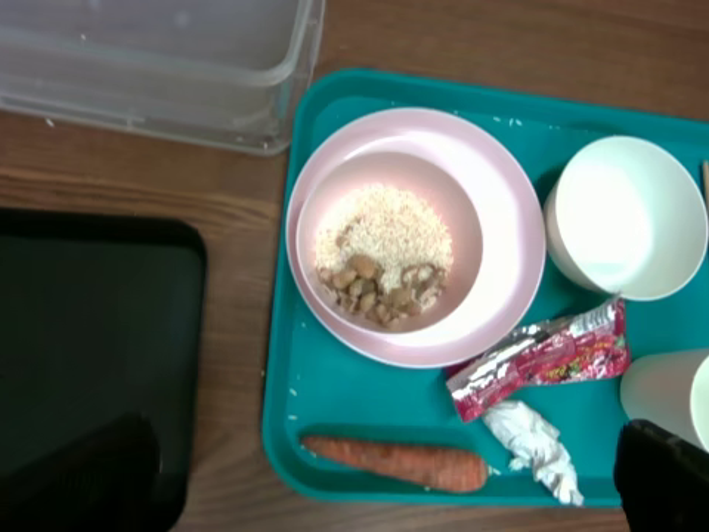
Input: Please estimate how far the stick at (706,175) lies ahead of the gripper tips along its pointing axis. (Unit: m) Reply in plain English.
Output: 0.331 metres ahead.
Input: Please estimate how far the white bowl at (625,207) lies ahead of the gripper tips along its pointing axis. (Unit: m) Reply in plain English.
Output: 0.298 metres ahead.
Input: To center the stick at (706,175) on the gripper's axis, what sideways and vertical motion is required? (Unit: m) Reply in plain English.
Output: To center the stick at (706,175) on the tool axis, the gripper moves 0.272 metres to the right and 0.036 metres down.
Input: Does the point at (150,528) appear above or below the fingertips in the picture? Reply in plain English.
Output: The point at (150,528) appears below the fingertips in the picture.
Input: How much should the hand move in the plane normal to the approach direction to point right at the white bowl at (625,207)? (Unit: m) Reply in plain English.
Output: It's 0.191 metres to the right and 0.054 metres down.
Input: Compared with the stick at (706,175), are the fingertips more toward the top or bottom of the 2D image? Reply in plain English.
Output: The fingertips are closer to the bottom edge than the stick at (706,175).
